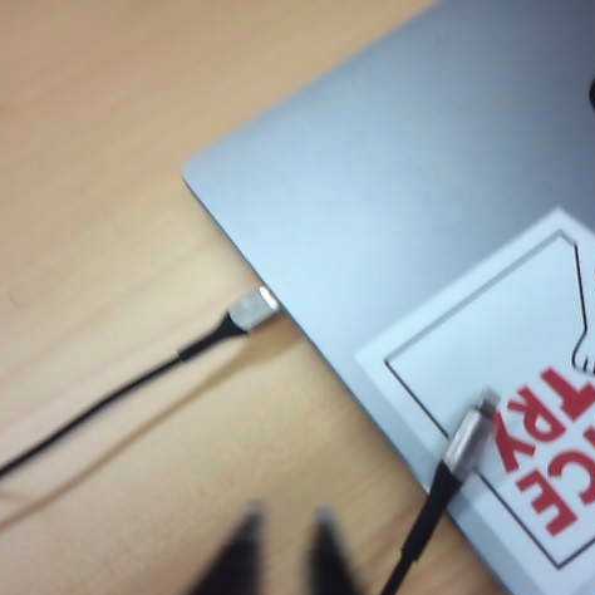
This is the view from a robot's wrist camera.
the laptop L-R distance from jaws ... Right by 0.062 m.
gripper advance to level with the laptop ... 0.138 m.
